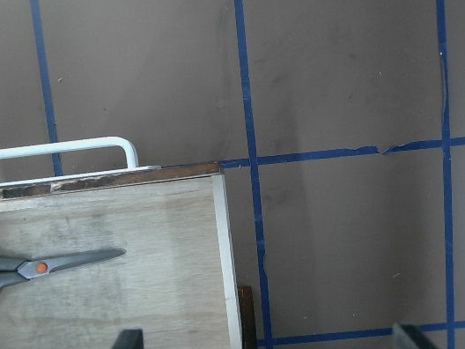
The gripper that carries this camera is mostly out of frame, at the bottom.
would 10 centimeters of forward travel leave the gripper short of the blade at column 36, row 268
yep

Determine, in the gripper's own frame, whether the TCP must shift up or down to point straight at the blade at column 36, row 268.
It's down in the gripper's frame.

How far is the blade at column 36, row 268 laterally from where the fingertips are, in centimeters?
Approximately 20.8 centimeters to the left.

